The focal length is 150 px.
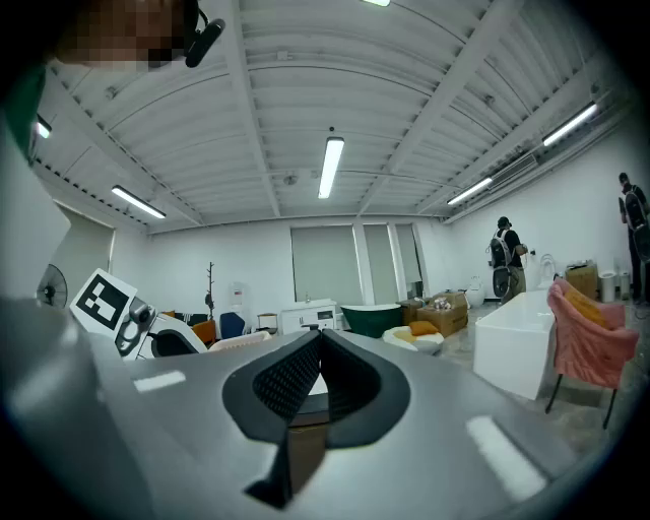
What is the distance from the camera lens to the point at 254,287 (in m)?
3.177

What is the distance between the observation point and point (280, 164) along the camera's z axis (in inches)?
81.21

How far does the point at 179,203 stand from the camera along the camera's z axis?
7.613 feet

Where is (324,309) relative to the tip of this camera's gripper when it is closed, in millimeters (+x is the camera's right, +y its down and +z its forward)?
(84, 1004, 2660)

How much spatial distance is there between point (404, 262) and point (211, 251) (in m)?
4.916

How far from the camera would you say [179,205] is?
232.3 centimetres

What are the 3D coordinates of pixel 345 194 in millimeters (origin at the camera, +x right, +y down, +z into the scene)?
(533, -1213, 3089)

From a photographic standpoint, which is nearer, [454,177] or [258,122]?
[258,122]

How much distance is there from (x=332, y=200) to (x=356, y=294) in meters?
2.227

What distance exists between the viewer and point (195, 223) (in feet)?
10.106

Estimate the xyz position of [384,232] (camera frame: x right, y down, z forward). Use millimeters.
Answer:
(1734, -553, 3976)

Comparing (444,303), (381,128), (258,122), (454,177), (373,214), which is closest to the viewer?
(258,122)

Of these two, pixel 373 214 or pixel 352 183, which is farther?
pixel 373 214

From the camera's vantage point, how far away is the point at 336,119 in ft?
4.709

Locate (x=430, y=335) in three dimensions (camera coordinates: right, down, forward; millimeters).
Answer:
(1599, 1213, 1807)

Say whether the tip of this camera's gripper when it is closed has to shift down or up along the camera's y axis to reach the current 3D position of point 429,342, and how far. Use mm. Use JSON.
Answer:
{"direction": "down", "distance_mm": 1146}

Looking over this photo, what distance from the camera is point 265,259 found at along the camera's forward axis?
3.347 metres

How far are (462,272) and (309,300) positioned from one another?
4.714 metres

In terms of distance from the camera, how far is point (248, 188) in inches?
98.71

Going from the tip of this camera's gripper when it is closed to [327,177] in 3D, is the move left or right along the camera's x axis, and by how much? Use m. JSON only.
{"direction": "right", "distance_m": 0.108}

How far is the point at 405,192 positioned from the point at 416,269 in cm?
216.7

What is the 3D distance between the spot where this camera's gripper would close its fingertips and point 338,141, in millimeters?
1801

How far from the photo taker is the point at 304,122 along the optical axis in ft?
4.745

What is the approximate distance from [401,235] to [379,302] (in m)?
1.991

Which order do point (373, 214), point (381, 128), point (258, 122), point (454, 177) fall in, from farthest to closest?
1. point (373, 214)
2. point (454, 177)
3. point (381, 128)
4. point (258, 122)

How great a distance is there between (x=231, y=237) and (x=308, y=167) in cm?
242.1

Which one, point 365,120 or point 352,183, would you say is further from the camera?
point 352,183
